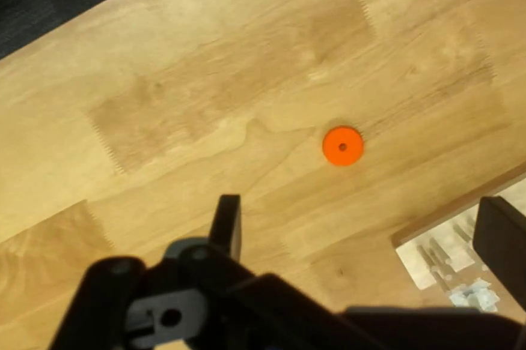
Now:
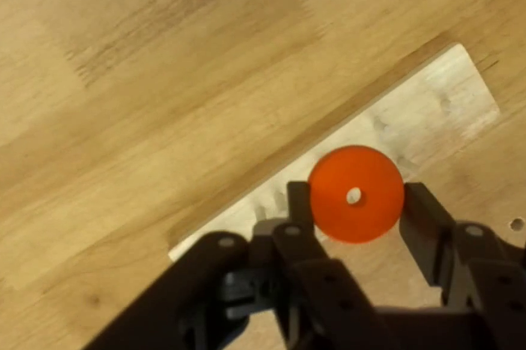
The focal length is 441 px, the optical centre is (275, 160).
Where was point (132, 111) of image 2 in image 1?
[386, 160]
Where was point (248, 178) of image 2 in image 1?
[449, 207]
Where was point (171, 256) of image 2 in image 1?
[396, 252]
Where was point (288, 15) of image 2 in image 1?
[491, 110]
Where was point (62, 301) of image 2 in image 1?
[321, 270]
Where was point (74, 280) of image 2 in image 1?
[331, 258]
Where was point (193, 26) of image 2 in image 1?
[432, 113]
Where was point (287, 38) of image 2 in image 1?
[488, 123]
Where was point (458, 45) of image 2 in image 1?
out of view
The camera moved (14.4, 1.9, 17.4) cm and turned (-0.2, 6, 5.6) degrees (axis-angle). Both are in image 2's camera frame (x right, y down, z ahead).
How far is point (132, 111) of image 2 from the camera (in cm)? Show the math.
Same point in image 1: (386, 160)
Lens distortion: small
Corrected for the turn = (386, 160) rotated by (0.2, -6, -5.6) degrees = (337, 150)
Shift in x = 337 − 132 = 205 px
Pixels from centre = 337 − 275 = 62 px
Depth = (focal length × move right − pixels from centre × move ahead) ÷ shift = (441 × 14.4 − 62 × 17.4) ÷ 205 = (6350.4 − 1078.8) ÷ 205 = 5271.6 ÷ 205 = 25.7 cm
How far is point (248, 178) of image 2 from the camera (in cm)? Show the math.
Same point in image 1: (449, 207)
Lens distortion: small
Corrected for the turn = (449, 207) rotated by (0.2, -6, -5.6) degrees = (401, 189)
Shift in x = 401 − 248 = 153 px
Pixels from centre = 401 − 275 = 126 px
Depth = (focal length × move right − pixels from centre × move ahead) ÷ shift = (441 × 14.4 − 126 × 17.4) ÷ 153 = (6350.4 − 2192.4) ÷ 153 = 4158 ÷ 153 = 27.2 cm
